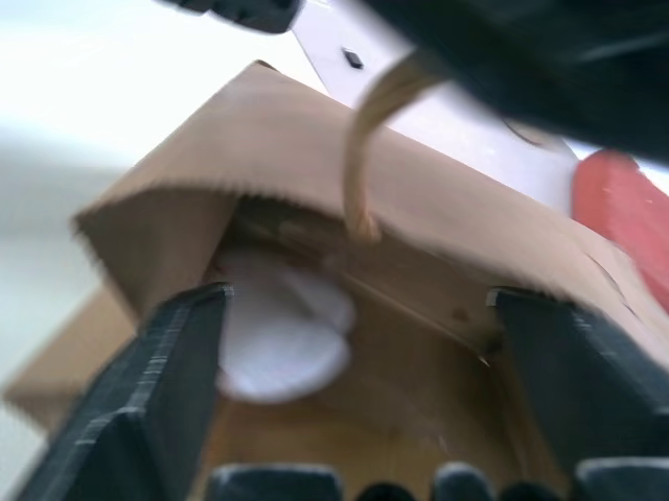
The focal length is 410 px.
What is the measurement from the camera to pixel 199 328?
0.254 feet

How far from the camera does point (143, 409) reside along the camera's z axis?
0.184 feet

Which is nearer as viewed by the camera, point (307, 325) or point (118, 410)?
point (118, 410)

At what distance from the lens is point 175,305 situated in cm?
7.7

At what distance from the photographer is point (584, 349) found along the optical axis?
68 millimetres

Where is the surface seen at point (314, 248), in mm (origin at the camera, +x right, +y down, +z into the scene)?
(-7, -1, 206)

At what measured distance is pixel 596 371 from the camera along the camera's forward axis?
65mm

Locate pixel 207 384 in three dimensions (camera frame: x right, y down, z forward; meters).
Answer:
(-0.023, 0.026, 0.078)

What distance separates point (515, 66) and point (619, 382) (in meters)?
0.048

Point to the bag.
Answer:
(200, 172)

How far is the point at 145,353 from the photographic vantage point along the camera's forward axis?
6.4cm

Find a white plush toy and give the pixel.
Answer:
(278,339)

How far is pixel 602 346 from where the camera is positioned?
0.214 feet

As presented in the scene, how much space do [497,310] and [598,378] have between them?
29 millimetres

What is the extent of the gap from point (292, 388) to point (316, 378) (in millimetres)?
10

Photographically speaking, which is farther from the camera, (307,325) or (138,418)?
(307,325)

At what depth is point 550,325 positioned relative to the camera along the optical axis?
0.250ft

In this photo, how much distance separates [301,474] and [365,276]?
158mm
